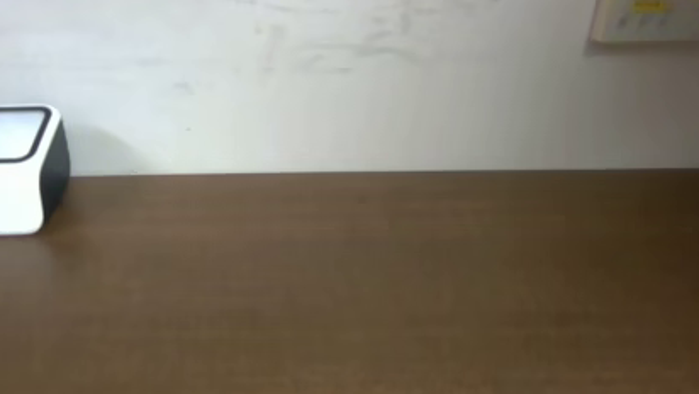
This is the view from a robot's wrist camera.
<question>I'm trying to figure out if the spot at pixel <385, 345> or the spot at pixel <195, 38> is closer to the camera. Which? Tell me briefly.</question>
<answer>The spot at pixel <385, 345>, by the look of it.</answer>
<question>What is the depth value of the spot at pixel <236, 77>? Answer in a sentence.</question>
<answer>It's 58.1 cm away.</answer>
<question>Please estimate how far the spot at pixel <192, 106> lies from the spot at pixel <603, 257>. Tell me briefly.</question>
<answer>~42.2 cm</answer>
<question>the depth at the spot at pixel <168, 213>? Tell me briefly.</question>
<answer>About 53.0 cm from the camera.</answer>
